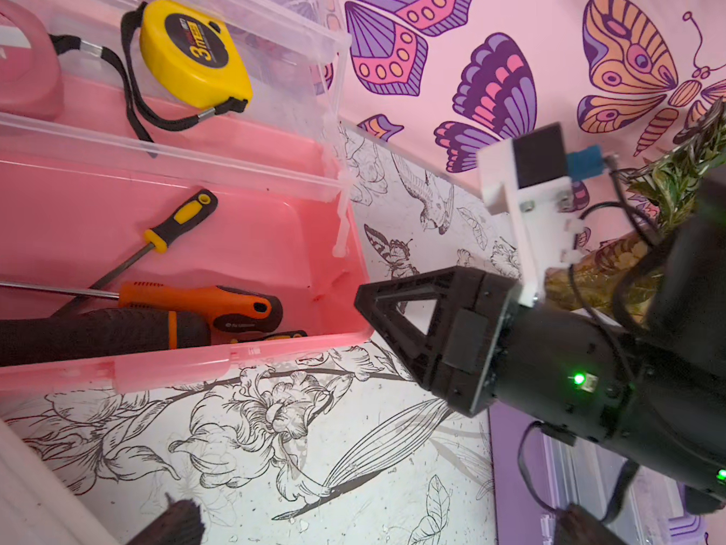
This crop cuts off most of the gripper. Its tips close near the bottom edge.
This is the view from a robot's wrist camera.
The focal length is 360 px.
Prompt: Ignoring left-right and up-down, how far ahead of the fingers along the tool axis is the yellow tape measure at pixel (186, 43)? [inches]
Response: Approximately 7.4in.

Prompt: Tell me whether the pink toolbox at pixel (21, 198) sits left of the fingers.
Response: Yes.

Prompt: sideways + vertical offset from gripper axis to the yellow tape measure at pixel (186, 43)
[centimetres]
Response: 11.0cm left, then 12.5cm up.

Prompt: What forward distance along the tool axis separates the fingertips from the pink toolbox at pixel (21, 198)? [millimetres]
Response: Approximately 167mm.

